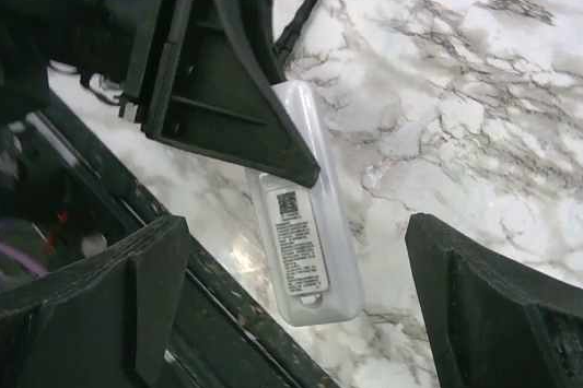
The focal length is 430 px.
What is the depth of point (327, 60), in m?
0.443
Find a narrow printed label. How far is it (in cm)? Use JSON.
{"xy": [291, 213], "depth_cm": 22.3}
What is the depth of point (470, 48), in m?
0.410
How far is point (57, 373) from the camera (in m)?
0.073
